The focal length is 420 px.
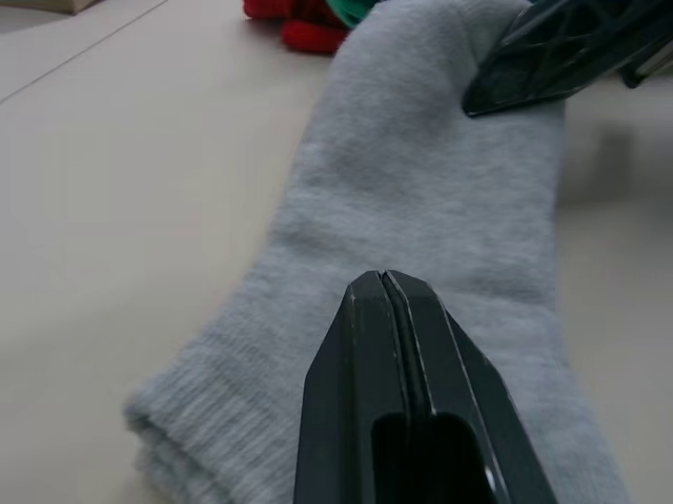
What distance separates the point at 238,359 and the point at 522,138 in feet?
0.355

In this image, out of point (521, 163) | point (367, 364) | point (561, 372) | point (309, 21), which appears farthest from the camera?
point (309, 21)

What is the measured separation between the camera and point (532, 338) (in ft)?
0.306

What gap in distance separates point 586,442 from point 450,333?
37 mm

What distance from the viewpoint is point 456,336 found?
70mm

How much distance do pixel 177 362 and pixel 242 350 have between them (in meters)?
0.013

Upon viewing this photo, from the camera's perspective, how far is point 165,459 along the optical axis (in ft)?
0.240

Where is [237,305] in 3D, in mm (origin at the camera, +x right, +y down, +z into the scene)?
(-22, 12, 93)

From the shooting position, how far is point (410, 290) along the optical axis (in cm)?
8.1

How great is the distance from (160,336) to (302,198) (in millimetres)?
53

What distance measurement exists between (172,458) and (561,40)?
0.509ft

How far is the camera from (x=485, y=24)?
0.133 metres

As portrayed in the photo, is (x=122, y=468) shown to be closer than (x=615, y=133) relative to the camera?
Yes

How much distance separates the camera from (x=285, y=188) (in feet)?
0.403

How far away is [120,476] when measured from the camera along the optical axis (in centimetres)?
7.3

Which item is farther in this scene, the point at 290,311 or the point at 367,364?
the point at 290,311

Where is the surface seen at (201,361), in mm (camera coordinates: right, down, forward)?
(-26, 21, 82)

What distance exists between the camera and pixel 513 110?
135 millimetres

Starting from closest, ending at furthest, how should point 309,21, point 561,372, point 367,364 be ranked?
point 367,364 < point 561,372 < point 309,21

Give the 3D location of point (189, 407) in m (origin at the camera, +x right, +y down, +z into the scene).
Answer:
(-0.027, 0.029, 0.076)

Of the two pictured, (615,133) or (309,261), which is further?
(615,133)

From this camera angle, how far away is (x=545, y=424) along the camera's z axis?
79 millimetres

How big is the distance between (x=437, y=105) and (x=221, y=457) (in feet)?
0.387
